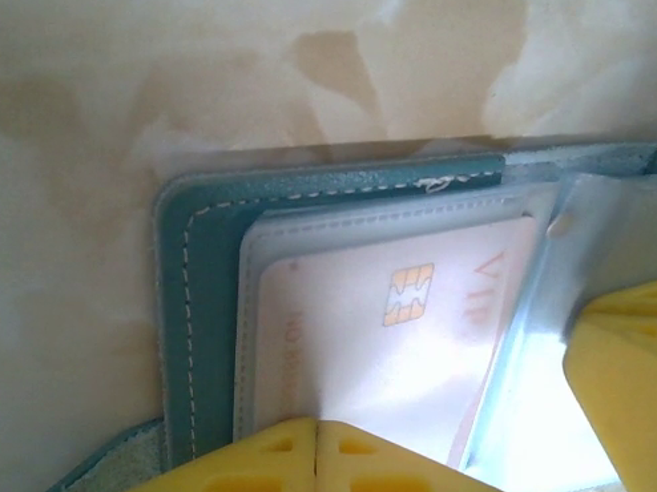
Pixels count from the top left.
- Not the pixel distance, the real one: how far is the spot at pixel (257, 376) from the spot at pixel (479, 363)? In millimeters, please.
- approx. 51 mm
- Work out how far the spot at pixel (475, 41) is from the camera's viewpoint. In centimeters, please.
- approx. 7.9 cm
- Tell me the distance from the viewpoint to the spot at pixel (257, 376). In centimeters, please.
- approx. 8.1 cm
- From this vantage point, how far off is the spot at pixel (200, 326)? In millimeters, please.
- approx. 73 mm
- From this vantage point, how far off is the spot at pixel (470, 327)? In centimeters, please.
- approx. 10.1 cm
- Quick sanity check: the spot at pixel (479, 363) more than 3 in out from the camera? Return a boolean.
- true
